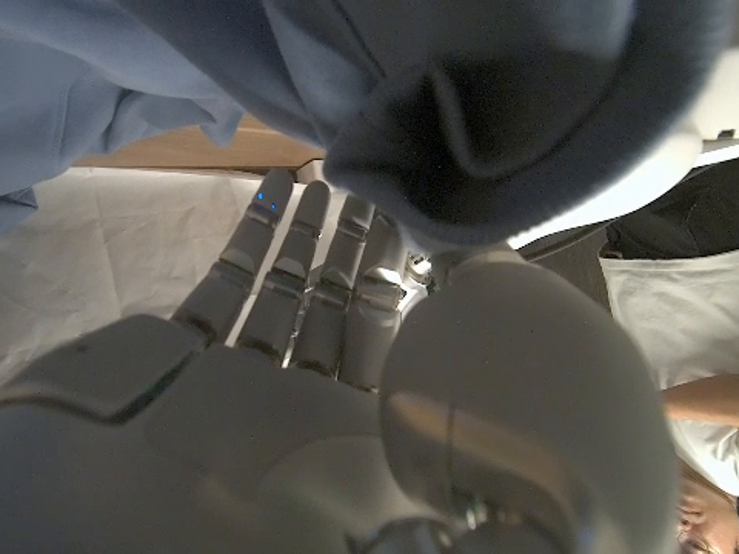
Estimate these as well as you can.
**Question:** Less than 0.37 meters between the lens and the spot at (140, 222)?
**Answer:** No

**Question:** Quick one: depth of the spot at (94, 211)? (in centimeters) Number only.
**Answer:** 52.4

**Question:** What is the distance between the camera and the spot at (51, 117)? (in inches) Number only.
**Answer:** 12.1

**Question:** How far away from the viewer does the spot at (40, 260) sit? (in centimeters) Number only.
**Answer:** 46.4

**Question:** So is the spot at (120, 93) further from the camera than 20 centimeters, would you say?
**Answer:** Yes

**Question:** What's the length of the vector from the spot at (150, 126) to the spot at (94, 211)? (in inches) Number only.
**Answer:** 9.6

